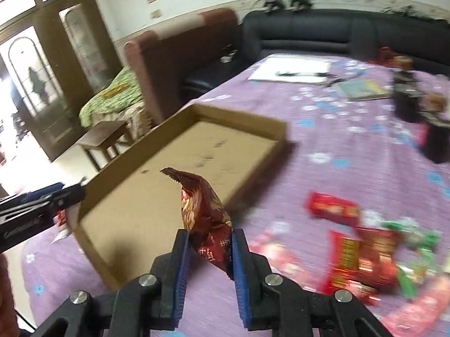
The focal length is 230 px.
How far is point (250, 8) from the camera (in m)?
1.47
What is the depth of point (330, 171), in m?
0.27
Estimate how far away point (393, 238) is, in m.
0.16
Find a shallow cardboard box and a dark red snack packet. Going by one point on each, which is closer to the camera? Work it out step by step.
Shallow cardboard box: at (130, 211), depth: about 30.3 cm
Dark red snack packet: at (206, 220), depth: about 11.6 cm
Comparison: 11.6 < 30.3
Closer to the camera: dark red snack packet
